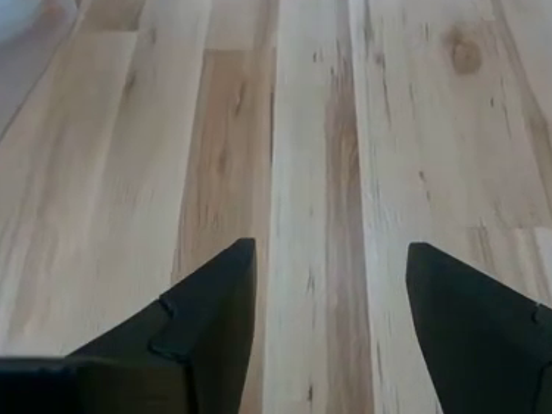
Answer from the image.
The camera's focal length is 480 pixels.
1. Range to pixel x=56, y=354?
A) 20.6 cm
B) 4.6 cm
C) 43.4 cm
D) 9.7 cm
A) 20.6 cm
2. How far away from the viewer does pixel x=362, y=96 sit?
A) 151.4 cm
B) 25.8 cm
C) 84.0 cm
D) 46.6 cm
B) 25.8 cm
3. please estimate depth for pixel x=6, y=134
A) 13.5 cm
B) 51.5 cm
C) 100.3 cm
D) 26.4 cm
D) 26.4 cm
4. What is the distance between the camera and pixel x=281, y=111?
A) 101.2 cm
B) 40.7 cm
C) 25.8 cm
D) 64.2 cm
C) 25.8 cm
